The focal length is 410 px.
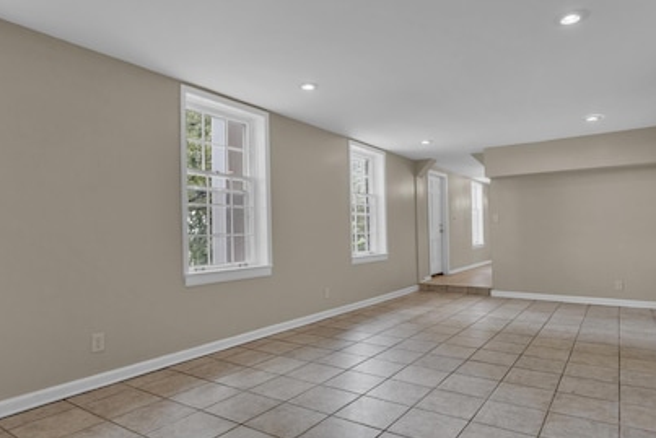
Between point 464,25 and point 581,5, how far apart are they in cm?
67

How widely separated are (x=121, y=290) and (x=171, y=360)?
0.75m

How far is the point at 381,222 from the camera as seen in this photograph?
6420 millimetres

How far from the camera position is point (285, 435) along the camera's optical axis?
88.0 inches

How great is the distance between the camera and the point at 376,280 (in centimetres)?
618

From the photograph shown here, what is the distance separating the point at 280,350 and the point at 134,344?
1.22 m

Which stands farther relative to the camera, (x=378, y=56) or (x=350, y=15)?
(x=378, y=56)

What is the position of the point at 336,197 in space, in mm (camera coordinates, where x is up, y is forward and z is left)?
(271, 5452, -137)

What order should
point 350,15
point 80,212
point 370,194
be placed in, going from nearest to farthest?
point 350,15
point 80,212
point 370,194

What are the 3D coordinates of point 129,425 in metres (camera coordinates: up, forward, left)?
(-1.20, 2.44, 1.13)

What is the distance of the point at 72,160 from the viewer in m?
2.99

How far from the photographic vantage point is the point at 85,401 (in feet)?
9.27

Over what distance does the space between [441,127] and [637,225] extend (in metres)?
3.06

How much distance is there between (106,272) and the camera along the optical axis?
3.14 metres

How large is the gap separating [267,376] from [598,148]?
5141 mm

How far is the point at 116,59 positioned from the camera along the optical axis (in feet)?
10.7

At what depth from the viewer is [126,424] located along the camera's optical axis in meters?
2.46

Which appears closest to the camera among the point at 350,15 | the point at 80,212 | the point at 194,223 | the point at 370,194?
the point at 350,15

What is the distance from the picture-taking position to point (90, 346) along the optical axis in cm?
303

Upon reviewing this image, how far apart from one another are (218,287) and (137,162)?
131 cm

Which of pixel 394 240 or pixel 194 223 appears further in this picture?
pixel 394 240

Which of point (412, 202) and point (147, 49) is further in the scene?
point (412, 202)

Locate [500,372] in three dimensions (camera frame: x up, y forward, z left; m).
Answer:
(-1.18, 3.04, -1.34)
